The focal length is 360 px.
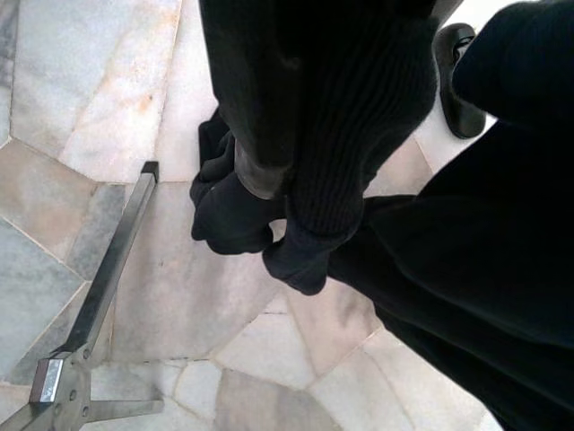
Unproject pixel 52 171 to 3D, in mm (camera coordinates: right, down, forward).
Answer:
(-394, -82, 588)

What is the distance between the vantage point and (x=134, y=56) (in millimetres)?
584

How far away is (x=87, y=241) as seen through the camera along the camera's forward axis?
23.66 inches

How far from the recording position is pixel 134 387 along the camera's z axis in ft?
2.06

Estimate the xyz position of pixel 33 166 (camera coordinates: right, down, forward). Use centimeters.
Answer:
(-42.3, -9.1, 58.5)

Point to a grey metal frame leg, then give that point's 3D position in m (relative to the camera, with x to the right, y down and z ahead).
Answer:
[100,287], at (-0.206, 0.072, 0.386)

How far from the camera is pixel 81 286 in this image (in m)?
0.61

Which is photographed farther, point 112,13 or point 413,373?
point 413,373

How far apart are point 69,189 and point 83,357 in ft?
1.20

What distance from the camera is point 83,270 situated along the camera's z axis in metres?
0.61

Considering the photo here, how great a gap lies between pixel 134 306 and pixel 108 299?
0.24 m

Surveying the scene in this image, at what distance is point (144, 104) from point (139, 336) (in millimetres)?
397

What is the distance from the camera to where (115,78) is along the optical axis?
0.58 meters

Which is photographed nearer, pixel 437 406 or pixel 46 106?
pixel 46 106

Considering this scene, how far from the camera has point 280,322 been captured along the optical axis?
0.64 metres

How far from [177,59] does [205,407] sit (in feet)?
2.00

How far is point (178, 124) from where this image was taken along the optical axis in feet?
1.96
